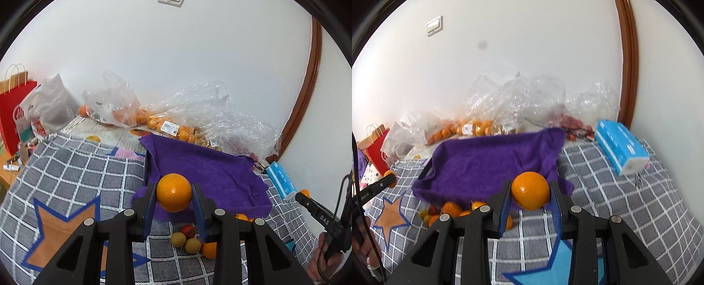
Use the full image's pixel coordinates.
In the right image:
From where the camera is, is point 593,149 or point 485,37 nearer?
point 593,149

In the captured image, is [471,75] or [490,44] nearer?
[490,44]

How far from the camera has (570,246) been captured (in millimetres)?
158

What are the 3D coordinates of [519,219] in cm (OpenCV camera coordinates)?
(-1.9, 12.1, 21.0)

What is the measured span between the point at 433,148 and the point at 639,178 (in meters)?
0.658

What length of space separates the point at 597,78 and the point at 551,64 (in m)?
0.196

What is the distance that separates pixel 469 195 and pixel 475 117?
1.068ft

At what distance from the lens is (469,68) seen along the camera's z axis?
0.417 meters

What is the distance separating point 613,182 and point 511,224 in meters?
0.214

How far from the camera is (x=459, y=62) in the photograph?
396mm

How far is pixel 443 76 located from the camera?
0.420 m

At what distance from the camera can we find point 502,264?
141 mm

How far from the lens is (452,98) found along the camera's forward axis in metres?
0.480

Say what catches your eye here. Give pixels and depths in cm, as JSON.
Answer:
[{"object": "blue tissue pack", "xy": [622, 146], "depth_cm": 24.4}]

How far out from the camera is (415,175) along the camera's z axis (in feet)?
0.989

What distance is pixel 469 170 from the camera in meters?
0.310

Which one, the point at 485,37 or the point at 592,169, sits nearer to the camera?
the point at 592,169

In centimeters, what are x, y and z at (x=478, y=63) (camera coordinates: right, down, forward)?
(-19.8, -32.6, 40.9)
